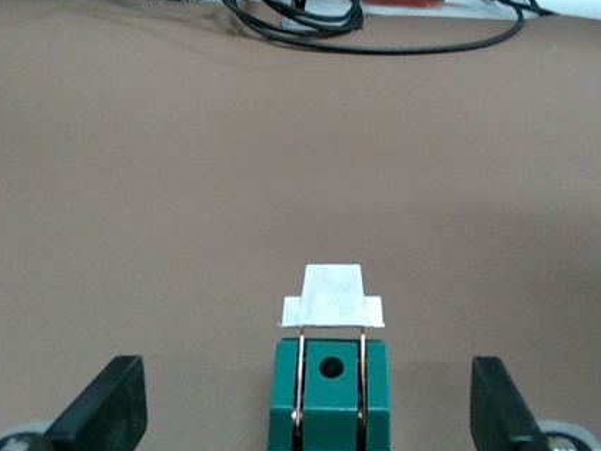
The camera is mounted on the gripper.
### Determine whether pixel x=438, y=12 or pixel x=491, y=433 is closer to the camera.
pixel x=491, y=433

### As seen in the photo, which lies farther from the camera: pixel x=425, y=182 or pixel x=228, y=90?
pixel x=228, y=90

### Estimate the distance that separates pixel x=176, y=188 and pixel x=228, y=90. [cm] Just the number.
11.7

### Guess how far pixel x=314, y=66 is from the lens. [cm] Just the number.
45.7

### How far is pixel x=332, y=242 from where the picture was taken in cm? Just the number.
31.0

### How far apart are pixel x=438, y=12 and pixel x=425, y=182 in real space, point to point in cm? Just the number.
29.0

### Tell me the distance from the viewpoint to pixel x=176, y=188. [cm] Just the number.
34.7

